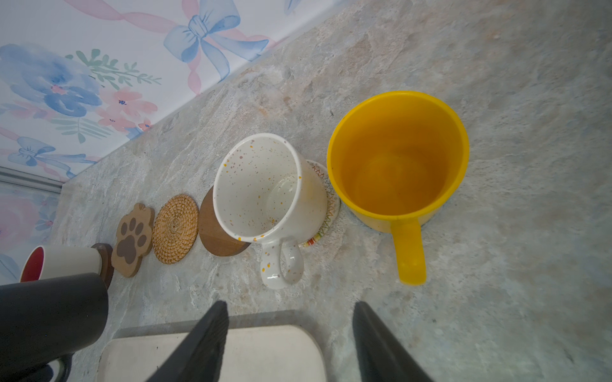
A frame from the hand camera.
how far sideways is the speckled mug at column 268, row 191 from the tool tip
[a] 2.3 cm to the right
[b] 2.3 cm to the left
b
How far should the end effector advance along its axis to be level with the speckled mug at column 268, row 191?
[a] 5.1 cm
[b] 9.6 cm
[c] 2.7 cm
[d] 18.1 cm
d
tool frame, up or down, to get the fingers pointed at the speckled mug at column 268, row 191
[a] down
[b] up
a
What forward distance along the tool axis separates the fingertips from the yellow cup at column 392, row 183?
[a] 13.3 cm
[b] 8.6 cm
a
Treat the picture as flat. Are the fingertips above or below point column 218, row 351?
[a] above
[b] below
a
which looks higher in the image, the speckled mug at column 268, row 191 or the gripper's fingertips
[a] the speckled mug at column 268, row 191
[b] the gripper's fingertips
a
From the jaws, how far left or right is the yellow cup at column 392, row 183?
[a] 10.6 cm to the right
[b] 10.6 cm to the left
a
